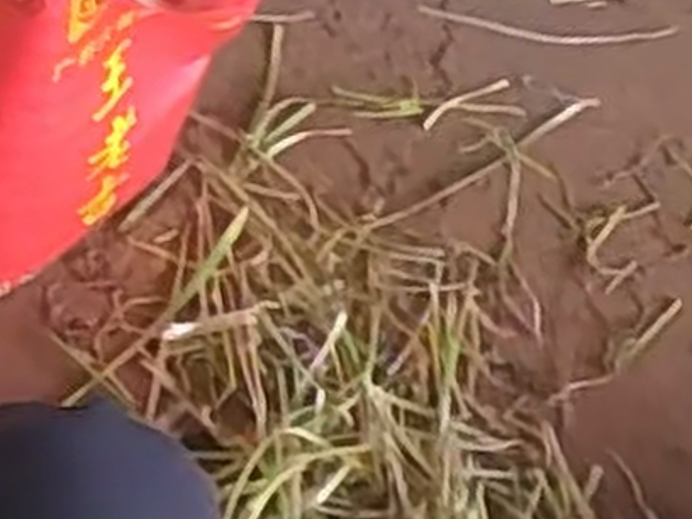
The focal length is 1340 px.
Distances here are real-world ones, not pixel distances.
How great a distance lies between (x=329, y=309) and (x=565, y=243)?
21.8cm

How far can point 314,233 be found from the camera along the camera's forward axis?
3.621 feet

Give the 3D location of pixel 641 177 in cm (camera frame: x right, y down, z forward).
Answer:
(25.9, -7.2, 118.4)

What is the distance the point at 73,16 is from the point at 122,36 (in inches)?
3.35

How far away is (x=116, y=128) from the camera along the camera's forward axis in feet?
3.116

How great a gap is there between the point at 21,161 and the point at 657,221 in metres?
0.553

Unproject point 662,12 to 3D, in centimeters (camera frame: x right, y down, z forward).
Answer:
(31.0, -24.2, 132.1)

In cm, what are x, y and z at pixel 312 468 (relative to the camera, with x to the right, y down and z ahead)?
(-2.4, 14.8, 95.2)

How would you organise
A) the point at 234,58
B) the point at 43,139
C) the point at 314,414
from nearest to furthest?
1. the point at 43,139
2. the point at 314,414
3. the point at 234,58

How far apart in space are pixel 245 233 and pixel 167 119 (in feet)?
0.376

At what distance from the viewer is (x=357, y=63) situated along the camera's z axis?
123.0 centimetres

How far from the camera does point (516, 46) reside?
126.7 cm

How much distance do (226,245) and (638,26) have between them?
495 millimetres

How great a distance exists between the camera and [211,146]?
3.763 ft

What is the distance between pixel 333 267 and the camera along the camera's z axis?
1.086 m

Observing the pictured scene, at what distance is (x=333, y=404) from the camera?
995 mm

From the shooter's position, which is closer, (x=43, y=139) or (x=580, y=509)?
(x=43, y=139)

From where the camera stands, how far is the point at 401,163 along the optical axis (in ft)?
3.834

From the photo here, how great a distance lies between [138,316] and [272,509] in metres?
0.204

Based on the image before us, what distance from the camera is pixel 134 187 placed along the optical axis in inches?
41.93

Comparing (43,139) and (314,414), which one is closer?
(43,139)

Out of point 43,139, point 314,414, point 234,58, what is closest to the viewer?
point 43,139
